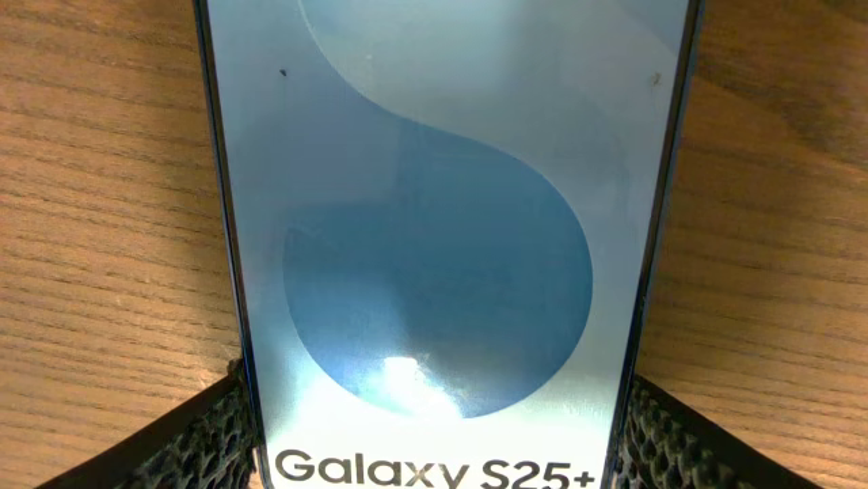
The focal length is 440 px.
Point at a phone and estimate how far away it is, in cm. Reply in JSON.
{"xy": [444, 131], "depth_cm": 7.1}
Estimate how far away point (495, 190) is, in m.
0.074
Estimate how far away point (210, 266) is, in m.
0.086
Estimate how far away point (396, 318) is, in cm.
8.1
